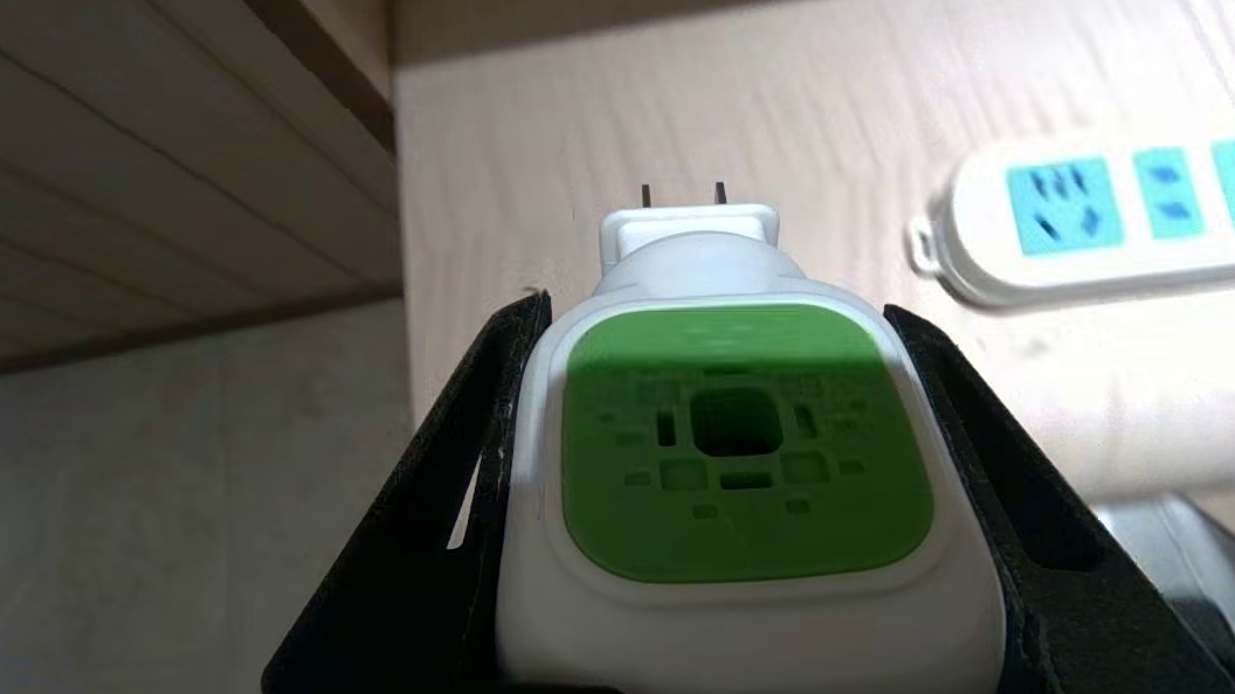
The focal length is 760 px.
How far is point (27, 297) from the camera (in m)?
0.893
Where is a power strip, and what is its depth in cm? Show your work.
Pixel: (1083, 215)
Edges: (1148, 132), (1165, 285)
Span in pixels = sqrt((1165 - 1148)^2 + (285 - 132)^2) = 154 px
Real span: about 5.1 cm
Distance from the camera = focal length * real span / span in pixels = 760 * 5.1 / 154 = 25.2 cm
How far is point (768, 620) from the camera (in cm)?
7.2
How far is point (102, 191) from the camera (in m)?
0.693
